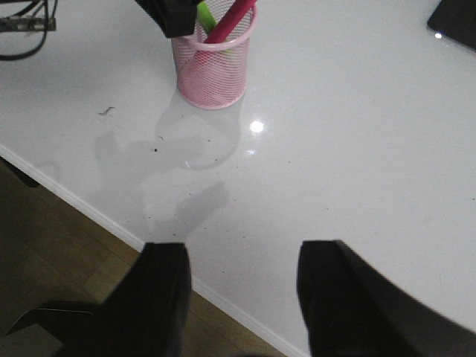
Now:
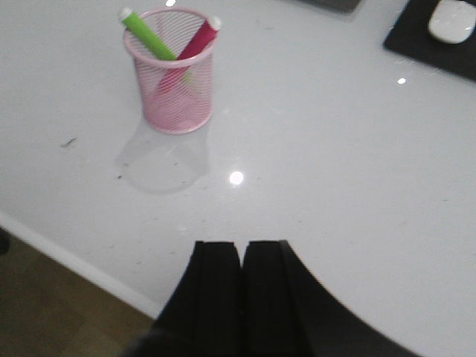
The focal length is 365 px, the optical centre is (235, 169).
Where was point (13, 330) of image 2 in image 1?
[46, 257]
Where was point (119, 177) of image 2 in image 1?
[155, 150]
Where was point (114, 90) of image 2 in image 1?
[150, 57]
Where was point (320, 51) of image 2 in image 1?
[361, 23]
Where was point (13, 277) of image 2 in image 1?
[44, 209]
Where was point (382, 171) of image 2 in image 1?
[410, 161]
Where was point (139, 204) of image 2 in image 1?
[174, 178]
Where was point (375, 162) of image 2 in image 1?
[404, 151]
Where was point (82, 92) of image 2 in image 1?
[119, 58]
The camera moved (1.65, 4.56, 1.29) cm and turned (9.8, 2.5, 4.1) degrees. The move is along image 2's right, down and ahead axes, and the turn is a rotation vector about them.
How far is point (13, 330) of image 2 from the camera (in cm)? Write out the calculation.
Same point in image 1: (46, 257)
Lens distortion: small
Without the rotation = (46, 257) rotated by (-9.8, -2.5, -4.1) degrees = (22, 345)
Parallax in y = 345 − 330 = 15 px
Pixels from centre = 345 − 169 = 176 px
Depth = (focal length × move down − pixels from centre × move ahead) / parallax = (365 × 4.56 − 176 × 1.29) / 15 = (1664.4 − 227.04) / 15 = 1437.36 / 15 = 95.8 cm
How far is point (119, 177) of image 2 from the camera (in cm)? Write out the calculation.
Same point in image 1: (155, 150)
Lens distortion: small
Without the rotation = (155, 150) rotated by (-9.8, -2.5, -4.1) degrees = (139, 219)
Parallax in y = 219 − 177 = 42 px
Pixels from centre = 219 − 169 = 50 px
Depth = (focal length × move down − pixels from centre × move ahead) / parallax = (365 × 4.56 − 50 × 1.29) / 42 = (1664.4 − 64.5) / 42 = 1599.9 / 42 = 38.1 cm
